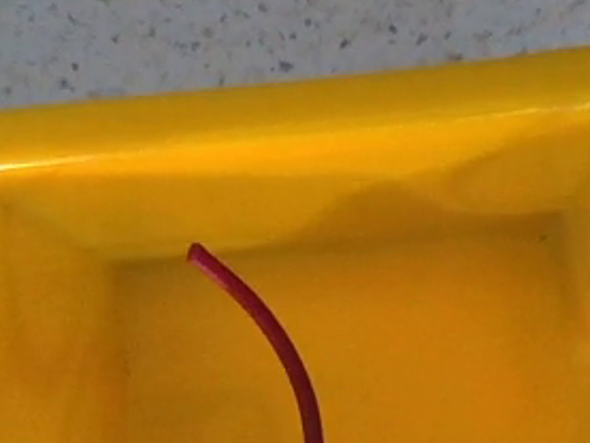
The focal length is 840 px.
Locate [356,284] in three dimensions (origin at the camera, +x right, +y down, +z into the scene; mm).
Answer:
(14, 14, 186)

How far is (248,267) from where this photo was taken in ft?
0.623

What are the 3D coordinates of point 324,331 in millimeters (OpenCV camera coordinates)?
(7, 24, 185)

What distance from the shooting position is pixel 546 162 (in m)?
0.135

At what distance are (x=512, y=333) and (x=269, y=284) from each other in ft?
0.179

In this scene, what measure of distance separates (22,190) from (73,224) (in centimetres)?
2.3

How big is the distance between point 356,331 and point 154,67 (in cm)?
8.5

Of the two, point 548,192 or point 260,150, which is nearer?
point 260,150

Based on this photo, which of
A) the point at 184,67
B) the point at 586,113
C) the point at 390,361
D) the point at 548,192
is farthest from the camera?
the point at 184,67

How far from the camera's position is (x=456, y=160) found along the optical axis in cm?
12.9

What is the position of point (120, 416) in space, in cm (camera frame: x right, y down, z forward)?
(-3.8, 4.3, 18.2)

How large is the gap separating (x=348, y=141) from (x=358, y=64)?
9.1 centimetres

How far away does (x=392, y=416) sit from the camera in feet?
0.588

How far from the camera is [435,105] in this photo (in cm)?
11.6

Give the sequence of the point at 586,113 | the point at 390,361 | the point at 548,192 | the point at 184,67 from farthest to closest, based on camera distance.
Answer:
the point at 184,67 > the point at 390,361 > the point at 548,192 > the point at 586,113

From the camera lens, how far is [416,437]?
7.00 inches

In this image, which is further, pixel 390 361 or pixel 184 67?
pixel 184 67

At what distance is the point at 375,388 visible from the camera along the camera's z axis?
181mm

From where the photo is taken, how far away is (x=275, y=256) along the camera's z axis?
189mm

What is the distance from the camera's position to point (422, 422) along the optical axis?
17.8 centimetres

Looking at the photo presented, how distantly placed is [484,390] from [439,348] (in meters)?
0.013

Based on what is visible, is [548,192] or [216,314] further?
[216,314]

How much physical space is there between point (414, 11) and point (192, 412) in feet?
0.359
